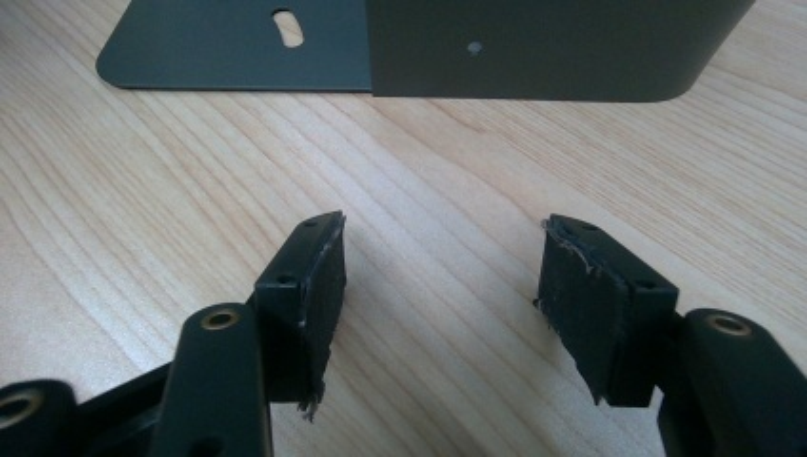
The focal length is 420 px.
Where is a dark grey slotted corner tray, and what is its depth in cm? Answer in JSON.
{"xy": [545, 50], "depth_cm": 12.6}
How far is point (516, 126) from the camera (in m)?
0.14
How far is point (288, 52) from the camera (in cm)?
15.2
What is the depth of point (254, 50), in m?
0.15
